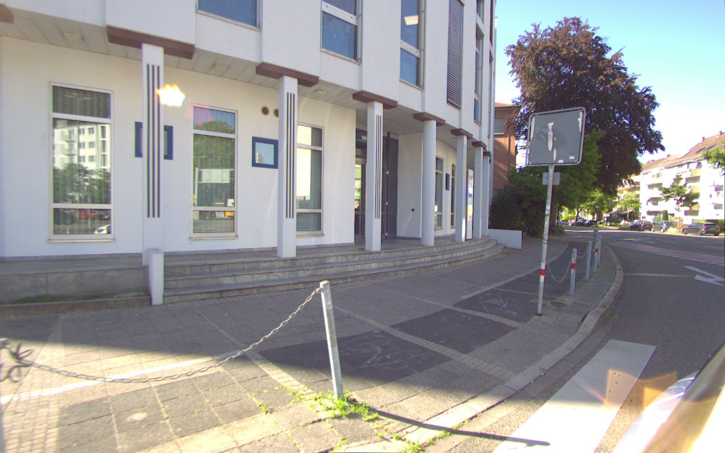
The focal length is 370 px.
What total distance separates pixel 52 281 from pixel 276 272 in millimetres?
3279

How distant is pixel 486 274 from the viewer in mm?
9120

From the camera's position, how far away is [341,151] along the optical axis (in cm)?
1000

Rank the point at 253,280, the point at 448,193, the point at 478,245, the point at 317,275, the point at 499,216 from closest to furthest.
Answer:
the point at 253,280, the point at 317,275, the point at 478,245, the point at 448,193, the point at 499,216

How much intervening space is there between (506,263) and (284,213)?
271 inches

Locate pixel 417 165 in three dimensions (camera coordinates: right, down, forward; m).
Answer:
(2.09, -1.91, 13.11)

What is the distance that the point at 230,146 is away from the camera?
8.26 meters

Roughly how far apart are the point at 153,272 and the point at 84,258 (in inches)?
88.0

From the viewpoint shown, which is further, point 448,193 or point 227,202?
point 448,193

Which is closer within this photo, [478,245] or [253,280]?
[253,280]

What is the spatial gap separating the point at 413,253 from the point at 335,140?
11.5 feet

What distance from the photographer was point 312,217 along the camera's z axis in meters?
9.64

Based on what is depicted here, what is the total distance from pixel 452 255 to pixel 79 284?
8.70 meters

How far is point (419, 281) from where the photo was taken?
796 centimetres

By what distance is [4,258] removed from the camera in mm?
6315

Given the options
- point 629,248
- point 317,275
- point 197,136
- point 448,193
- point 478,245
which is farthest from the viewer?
point 629,248

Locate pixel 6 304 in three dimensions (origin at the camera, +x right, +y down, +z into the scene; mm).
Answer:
(-4549, 1028, 4858)

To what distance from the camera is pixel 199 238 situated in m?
7.81

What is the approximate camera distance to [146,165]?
611 centimetres

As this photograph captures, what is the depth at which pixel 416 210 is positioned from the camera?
13.2m

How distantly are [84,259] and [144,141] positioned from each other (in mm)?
2386

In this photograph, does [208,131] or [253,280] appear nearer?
[253,280]

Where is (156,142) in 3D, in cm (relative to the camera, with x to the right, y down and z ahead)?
(-330, -125, 613)
